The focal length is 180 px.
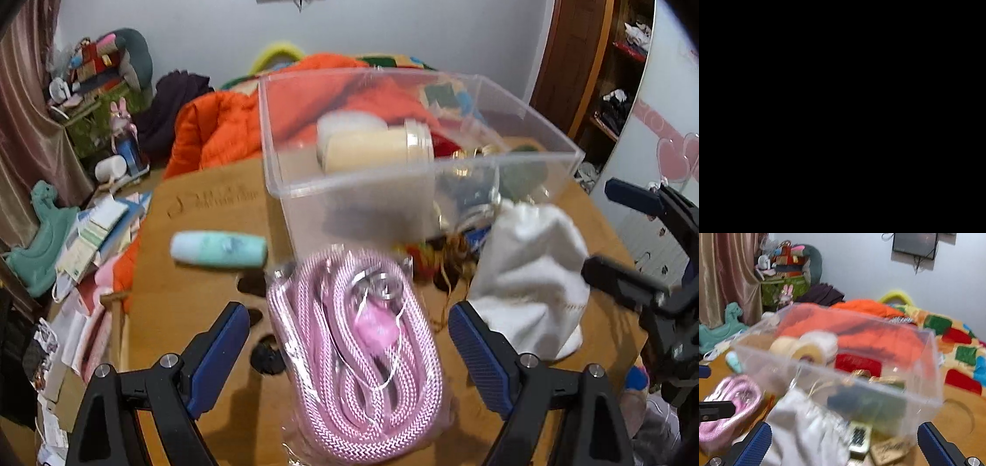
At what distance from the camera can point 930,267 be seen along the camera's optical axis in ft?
4.676

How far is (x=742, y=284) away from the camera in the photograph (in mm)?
1639

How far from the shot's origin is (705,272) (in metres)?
1.263

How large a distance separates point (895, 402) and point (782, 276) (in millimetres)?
1839

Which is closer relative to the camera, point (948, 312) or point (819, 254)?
point (948, 312)

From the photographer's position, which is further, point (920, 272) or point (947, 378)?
point (920, 272)

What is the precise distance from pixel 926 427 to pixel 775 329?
0.273m

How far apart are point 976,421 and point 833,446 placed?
232mm

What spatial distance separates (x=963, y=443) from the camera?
0.568 ft

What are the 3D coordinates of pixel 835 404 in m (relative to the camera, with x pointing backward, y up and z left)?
(-0.187, -0.059, 0.008)

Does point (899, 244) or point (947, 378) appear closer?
point (947, 378)

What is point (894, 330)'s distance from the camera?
279 mm

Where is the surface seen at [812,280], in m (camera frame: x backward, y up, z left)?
(-1.797, 0.749, 0.316)

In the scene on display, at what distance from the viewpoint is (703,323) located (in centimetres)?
137.7

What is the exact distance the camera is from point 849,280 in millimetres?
1836

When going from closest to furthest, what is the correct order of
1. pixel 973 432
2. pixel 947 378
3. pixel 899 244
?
1. pixel 973 432
2. pixel 947 378
3. pixel 899 244

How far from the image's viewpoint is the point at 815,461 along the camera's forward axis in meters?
0.111

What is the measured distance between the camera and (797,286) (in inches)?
68.47

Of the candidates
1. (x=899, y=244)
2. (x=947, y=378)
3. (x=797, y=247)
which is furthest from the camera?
(x=797, y=247)

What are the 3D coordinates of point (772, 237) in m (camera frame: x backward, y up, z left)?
(-1.865, 1.491, 0.891)

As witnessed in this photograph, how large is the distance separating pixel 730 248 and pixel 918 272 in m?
1.906

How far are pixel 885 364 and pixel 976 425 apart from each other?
0.620 feet

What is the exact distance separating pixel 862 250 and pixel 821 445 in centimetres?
188.2
